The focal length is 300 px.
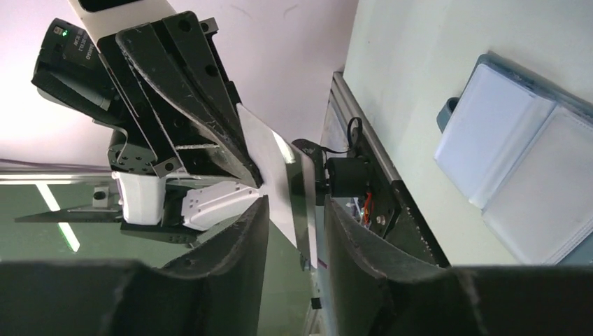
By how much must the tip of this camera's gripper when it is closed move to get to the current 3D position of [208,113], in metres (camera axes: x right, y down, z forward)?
(-0.051, -0.048, 0.025)

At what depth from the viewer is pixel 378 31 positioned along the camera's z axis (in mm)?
455

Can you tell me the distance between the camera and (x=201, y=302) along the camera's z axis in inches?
1.88

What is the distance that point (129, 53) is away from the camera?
17.5cm

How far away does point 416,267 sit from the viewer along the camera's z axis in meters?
0.065

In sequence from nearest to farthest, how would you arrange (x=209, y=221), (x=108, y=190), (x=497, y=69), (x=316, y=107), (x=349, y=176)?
(x=497, y=69), (x=349, y=176), (x=209, y=221), (x=108, y=190), (x=316, y=107)

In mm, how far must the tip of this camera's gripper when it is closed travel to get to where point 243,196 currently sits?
321

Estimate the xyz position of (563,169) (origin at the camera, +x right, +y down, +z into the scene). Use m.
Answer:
(0.161, 0.001, 0.181)

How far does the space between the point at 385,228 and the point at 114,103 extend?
13.48 inches

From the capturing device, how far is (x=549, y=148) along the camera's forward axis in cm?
18.9

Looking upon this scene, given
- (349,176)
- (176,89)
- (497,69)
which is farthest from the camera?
(349,176)

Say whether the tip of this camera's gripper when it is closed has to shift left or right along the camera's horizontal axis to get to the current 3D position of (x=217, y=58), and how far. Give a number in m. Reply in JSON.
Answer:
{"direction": "left", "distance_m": 0.053}

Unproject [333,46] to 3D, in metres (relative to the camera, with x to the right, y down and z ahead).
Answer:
(0.073, -0.262, 0.647)

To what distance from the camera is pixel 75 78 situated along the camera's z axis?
0.758 ft

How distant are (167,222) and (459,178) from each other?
0.439 meters

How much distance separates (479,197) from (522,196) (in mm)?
40

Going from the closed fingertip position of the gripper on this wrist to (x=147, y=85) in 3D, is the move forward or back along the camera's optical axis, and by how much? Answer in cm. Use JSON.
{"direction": "forward", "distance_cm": 4.2}

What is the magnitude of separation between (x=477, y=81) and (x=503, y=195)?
9.7cm

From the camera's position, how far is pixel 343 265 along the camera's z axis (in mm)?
76

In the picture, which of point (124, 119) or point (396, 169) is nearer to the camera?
point (124, 119)

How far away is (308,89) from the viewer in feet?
2.330

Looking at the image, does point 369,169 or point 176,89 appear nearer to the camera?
point 176,89

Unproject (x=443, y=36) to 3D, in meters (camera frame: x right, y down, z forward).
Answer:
(0.147, -0.134, 0.306)

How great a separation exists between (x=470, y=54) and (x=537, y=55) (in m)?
0.066

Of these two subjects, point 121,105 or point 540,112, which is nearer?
point 540,112

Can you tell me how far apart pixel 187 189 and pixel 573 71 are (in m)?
0.493

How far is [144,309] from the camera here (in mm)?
32
